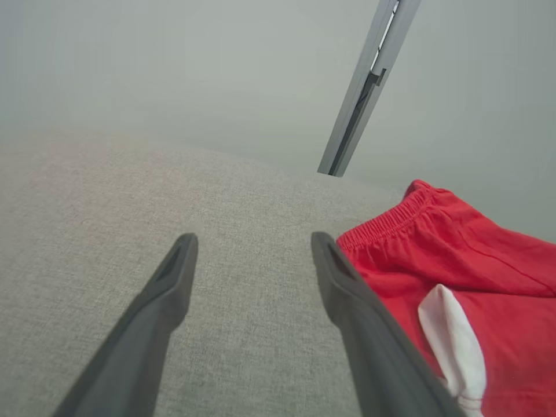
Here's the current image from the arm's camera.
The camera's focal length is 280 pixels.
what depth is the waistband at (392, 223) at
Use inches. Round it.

about 9 inches

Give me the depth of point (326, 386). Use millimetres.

about 166 millimetres

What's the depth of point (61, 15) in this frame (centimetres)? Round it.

about 57 centimetres

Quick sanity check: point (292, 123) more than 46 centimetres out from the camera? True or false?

true

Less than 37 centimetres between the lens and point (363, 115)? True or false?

false

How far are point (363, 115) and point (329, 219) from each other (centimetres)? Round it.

about 45 centimetres

